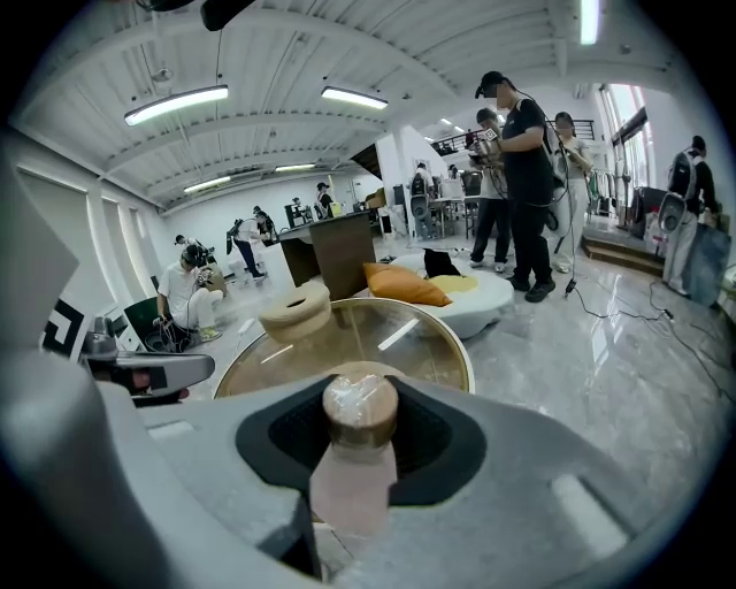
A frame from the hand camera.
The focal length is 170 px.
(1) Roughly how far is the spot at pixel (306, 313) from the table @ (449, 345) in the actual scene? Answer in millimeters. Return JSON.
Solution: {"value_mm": 369}
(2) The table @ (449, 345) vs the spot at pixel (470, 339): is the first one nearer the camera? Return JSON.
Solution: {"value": true}
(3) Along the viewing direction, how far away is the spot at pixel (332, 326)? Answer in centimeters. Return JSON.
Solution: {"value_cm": 63.3}
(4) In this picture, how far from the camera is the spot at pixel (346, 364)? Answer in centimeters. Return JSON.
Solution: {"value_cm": 65.9}
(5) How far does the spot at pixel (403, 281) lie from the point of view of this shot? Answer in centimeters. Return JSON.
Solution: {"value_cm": 79.4}
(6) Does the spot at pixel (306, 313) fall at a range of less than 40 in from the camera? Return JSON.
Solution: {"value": true}
